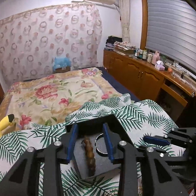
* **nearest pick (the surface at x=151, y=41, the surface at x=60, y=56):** the surface at x=151, y=41
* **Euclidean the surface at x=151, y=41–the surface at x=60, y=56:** 1.84 m
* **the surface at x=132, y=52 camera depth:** 1.52 m
